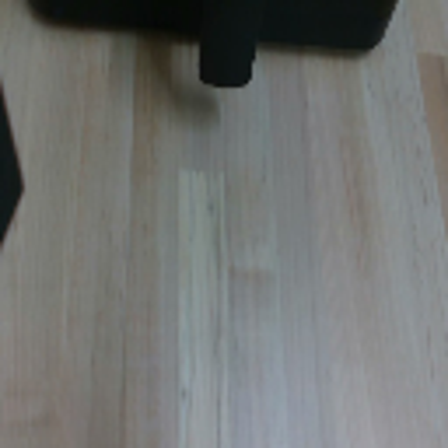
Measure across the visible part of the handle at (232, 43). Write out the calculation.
Actual span ≈ 3.2 cm
Edge pixels: (200, 40), (253, 45)
Span in the image = sqrt((253 - 200)^2 + (45 - 40)^2) = 53 px
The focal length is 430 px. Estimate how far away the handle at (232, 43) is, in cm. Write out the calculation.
Depth = focal length * actual span / span in the image = 430 * 3.2 / 53 = 26.0 cm
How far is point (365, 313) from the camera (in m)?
0.29
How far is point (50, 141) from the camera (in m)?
0.29
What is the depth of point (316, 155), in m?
0.32
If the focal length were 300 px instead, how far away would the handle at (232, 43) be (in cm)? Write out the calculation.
Depth = focal length * actual span / span in the image = 300 * 3.2 / 53 = 18.1 cm
